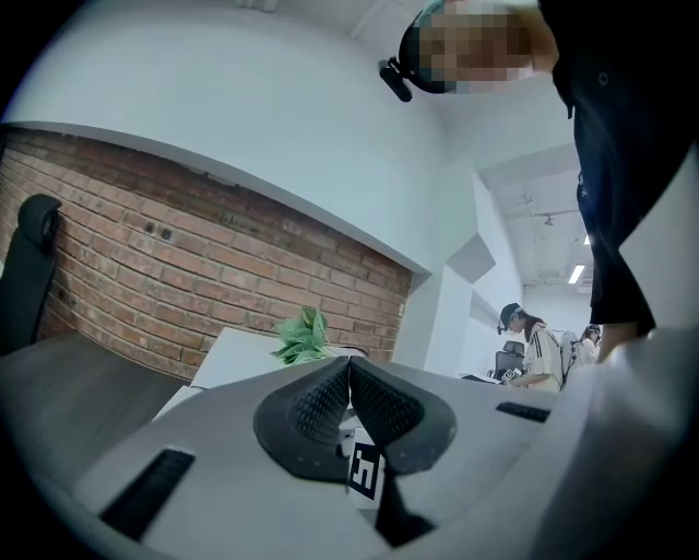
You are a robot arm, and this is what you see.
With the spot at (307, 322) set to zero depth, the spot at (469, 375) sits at 87 centimetres.
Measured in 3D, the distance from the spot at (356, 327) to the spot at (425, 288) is 40 centimetres.
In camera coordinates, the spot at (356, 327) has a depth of 70 centimetres.
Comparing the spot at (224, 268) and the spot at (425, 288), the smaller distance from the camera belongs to the spot at (224, 268).
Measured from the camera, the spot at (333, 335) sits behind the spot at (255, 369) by 40 centimetres.
